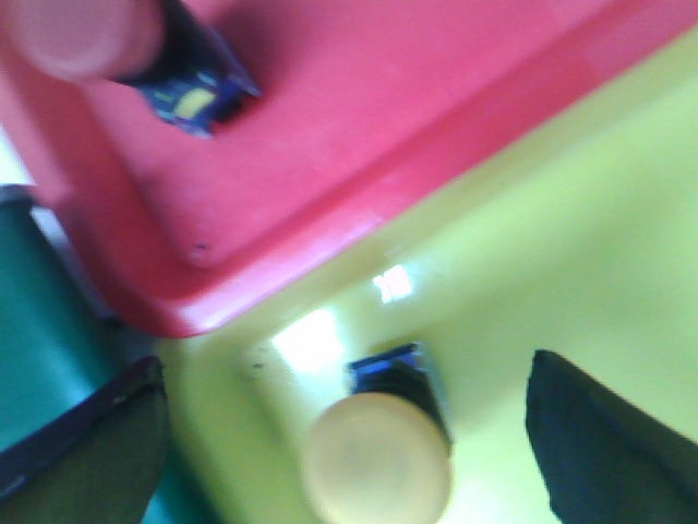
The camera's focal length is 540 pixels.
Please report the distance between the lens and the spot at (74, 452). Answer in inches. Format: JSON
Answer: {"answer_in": 3.1}
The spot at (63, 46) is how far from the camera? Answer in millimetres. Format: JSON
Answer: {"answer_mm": 142}
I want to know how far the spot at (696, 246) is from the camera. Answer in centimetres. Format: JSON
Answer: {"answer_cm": 18.5}
